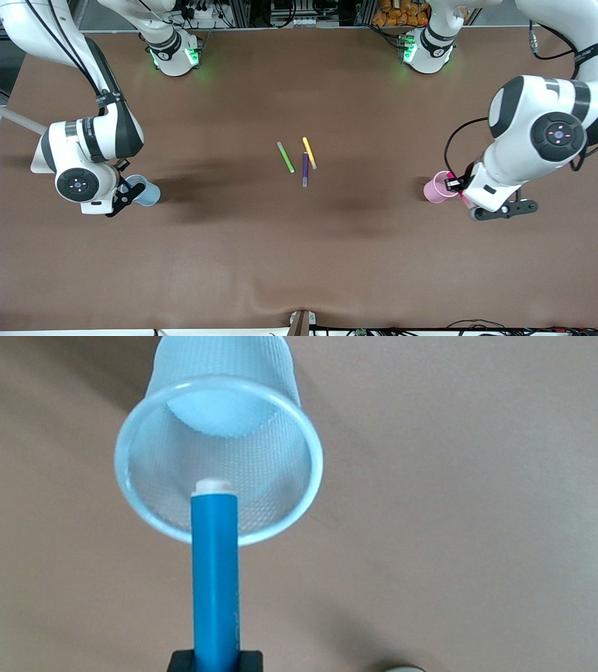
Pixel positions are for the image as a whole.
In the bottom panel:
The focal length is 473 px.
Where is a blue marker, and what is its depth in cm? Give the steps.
Position in the image: (215, 576)
Endpoints: (195, 640), (239, 639)
Size in pixels = sqrt((239 - 195)^2 + (640 - 639)^2) = 44 px
Physical size ≈ 1.4 cm
Distance from the camera = focal length * physical size / size in pixels = 473 * 1.4 / 44 = 15.0 cm
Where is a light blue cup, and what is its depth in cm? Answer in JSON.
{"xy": [219, 442], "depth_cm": 28.6}
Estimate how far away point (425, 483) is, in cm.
32.4
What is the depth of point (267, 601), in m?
0.400
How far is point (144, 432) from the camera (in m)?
0.225
